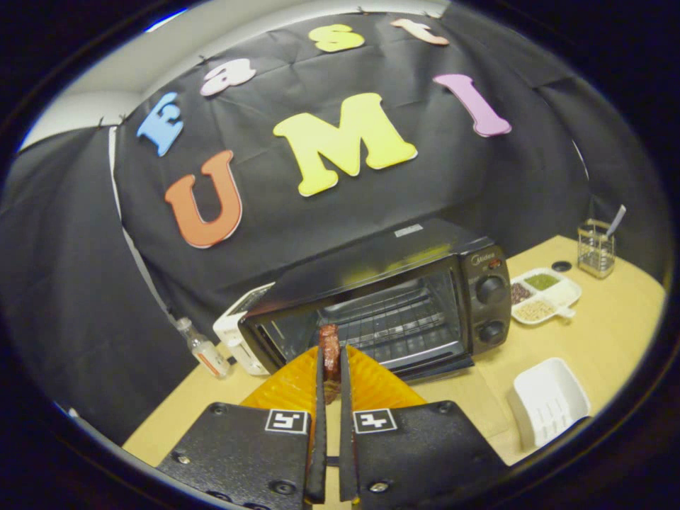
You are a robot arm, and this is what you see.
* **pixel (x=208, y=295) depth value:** 681 millimeters
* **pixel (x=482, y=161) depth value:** 504 millimeters
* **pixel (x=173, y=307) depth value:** 724 millimeters
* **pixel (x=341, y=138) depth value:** 566 millimeters
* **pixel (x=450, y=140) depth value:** 509 millimeters
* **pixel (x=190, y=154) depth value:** 596 millimeters
